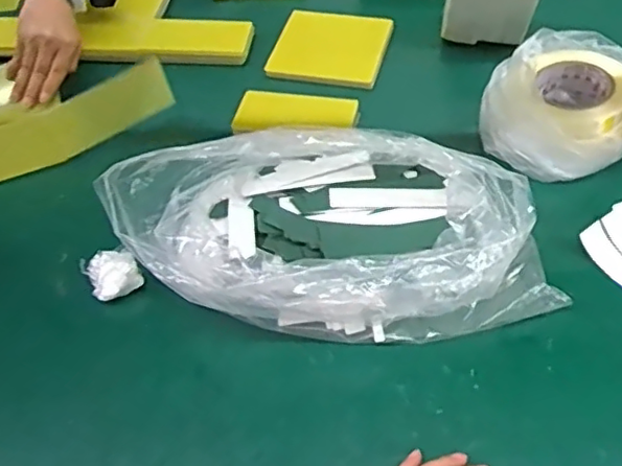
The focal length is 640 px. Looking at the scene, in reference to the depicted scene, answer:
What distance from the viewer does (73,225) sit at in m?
0.691

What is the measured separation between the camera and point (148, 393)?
1.861ft

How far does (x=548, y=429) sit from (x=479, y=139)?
336 millimetres

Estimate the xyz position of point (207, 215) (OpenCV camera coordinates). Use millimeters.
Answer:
(-98, -16, 611)

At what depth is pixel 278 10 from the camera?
91.2 cm

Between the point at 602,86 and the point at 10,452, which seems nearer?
the point at 10,452

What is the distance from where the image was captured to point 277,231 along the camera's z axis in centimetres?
60.9

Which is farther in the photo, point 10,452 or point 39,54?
point 39,54

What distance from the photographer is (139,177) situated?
1.973 ft

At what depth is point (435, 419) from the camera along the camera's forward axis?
20.92 inches

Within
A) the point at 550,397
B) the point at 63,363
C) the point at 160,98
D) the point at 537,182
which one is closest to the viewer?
the point at 550,397

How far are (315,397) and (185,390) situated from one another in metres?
0.114

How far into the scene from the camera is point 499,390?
0.542 m

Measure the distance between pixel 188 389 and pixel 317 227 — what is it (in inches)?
7.38

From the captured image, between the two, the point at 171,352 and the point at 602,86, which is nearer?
the point at 171,352

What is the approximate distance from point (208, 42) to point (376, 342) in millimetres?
501

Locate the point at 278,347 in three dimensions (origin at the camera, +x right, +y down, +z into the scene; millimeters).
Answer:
(-29, 105, 585)

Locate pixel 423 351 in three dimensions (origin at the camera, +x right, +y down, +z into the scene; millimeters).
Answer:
(101, 106, 568)

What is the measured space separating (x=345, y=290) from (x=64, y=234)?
330 millimetres

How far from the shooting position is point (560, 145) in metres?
0.655

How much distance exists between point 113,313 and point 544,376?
1.334ft

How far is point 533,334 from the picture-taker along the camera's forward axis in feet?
1.860

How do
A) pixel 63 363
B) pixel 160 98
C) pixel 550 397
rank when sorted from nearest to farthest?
pixel 550 397
pixel 63 363
pixel 160 98
